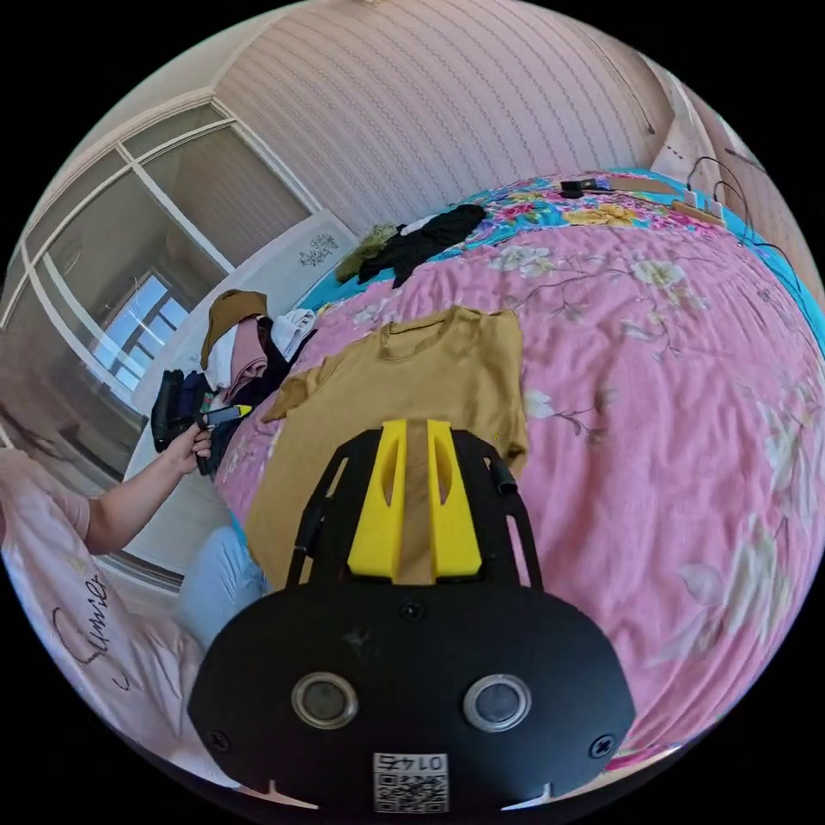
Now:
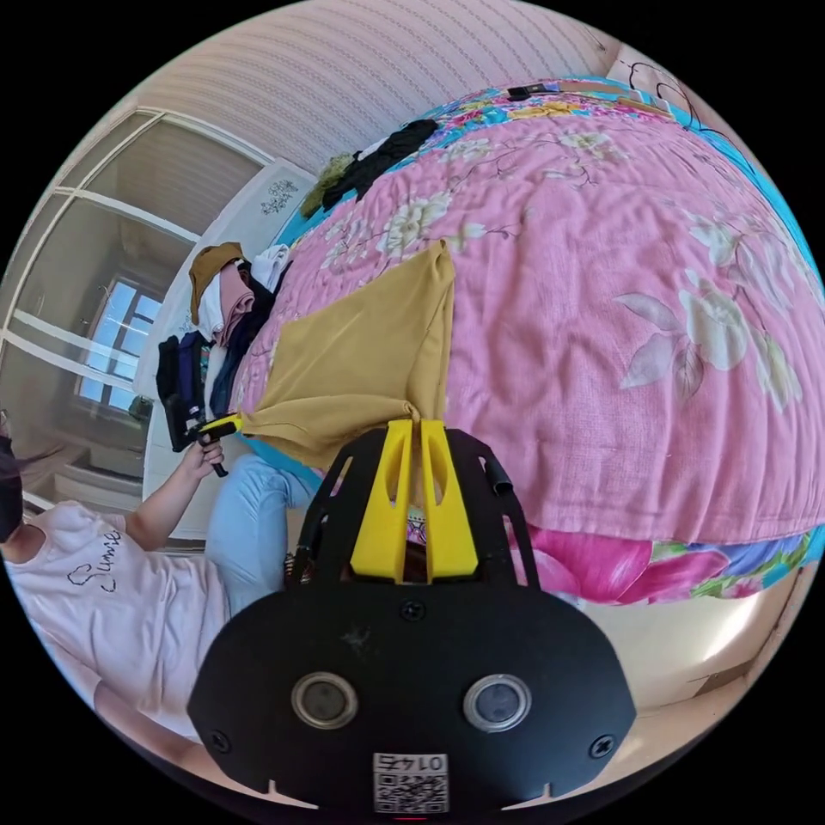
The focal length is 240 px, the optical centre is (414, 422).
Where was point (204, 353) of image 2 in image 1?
[207, 400]
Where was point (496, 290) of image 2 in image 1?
[555, 516]
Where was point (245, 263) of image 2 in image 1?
[267, 320]
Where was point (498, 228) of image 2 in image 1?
[568, 411]
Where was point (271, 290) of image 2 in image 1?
[287, 359]
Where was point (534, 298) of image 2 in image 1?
[598, 553]
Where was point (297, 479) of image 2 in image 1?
hidden
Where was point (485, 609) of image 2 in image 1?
on the gripper
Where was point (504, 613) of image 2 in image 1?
on the gripper
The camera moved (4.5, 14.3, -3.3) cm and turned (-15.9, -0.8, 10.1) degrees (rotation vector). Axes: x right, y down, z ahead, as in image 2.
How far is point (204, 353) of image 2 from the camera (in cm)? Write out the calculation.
Match in image 1: (207, 400)
Lens distortion: too large to triangulate
Depth ≈ 74.6 cm
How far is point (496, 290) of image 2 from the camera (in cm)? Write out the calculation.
Match in image 1: (555, 516)
Lens distortion: too large to triangulate
Depth ≈ 21.8 cm
